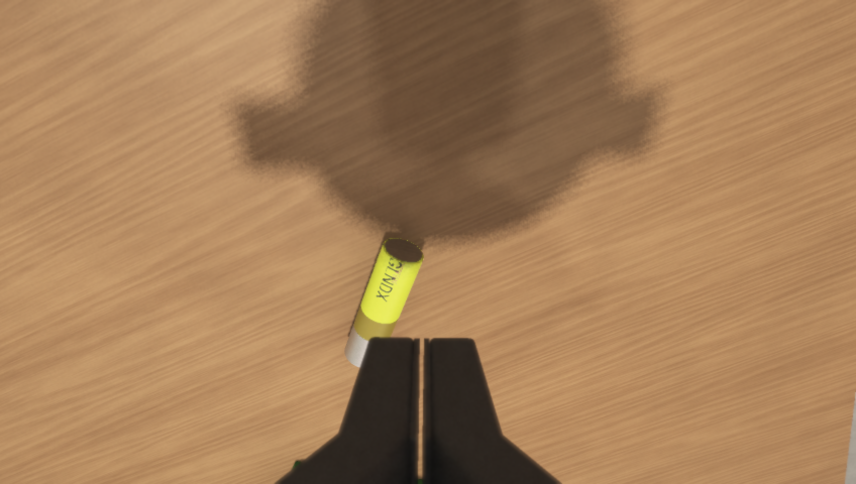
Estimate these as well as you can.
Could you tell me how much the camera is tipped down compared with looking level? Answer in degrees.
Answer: 56
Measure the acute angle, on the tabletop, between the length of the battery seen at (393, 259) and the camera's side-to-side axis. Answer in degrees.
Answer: 70
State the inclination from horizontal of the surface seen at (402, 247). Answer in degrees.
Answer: 90
